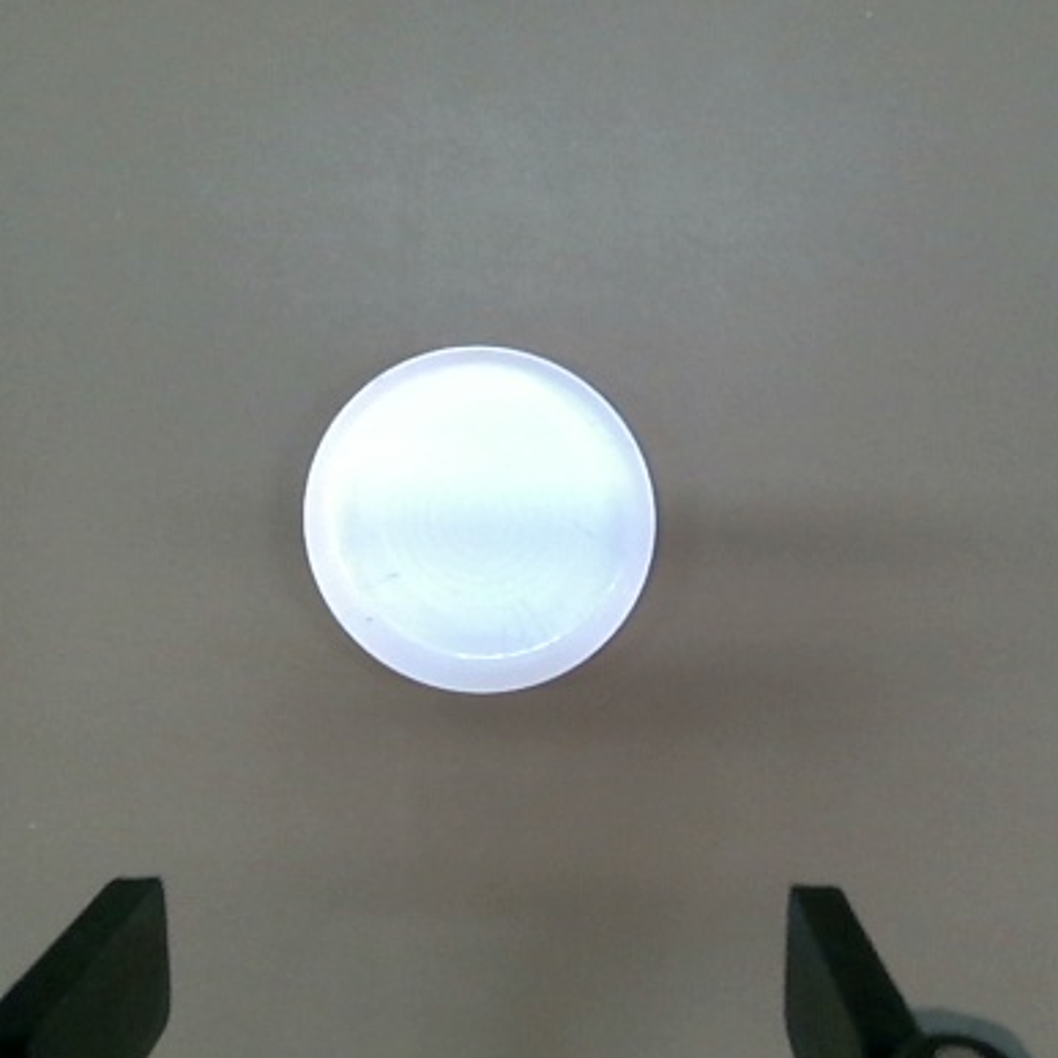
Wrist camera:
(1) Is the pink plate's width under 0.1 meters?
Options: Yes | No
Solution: No
